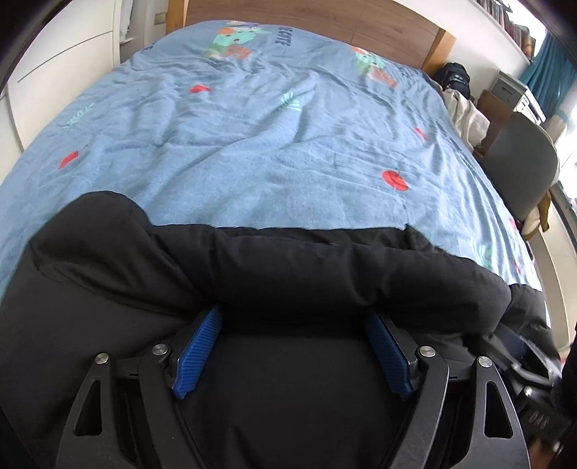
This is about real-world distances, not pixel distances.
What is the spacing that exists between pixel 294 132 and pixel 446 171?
0.336 meters

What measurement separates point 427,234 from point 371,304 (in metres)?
0.206

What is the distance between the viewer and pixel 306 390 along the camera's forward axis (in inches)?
3.26

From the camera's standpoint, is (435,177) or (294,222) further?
(435,177)

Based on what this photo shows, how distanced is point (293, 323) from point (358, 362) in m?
0.041

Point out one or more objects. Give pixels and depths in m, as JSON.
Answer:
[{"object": "bulky black padded jacket", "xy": [252, 274], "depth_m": 0.104}]

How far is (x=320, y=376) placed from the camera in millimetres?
89

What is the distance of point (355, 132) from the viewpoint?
353 millimetres

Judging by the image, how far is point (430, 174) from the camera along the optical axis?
1.138ft

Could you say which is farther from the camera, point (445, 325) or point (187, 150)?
point (187, 150)

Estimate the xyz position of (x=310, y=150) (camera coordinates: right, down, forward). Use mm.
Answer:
(25, -133, 290)

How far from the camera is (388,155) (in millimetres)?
339

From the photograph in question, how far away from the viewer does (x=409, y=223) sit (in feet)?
0.845

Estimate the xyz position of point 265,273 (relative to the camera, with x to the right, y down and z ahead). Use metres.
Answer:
(-0.013, 0.013, 0.104)

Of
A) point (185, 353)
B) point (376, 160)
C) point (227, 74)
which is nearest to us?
point (185, 353)

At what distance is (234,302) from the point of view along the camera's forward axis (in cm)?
11.0

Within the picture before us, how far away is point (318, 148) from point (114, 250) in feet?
0.937

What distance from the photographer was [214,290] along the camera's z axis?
108 millimetres
